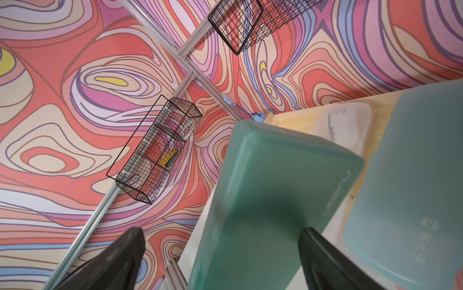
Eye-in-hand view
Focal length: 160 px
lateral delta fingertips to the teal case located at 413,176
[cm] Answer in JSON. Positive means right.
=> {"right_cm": 19.8}
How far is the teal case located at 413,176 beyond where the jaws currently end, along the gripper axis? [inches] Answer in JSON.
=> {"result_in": 3.1}
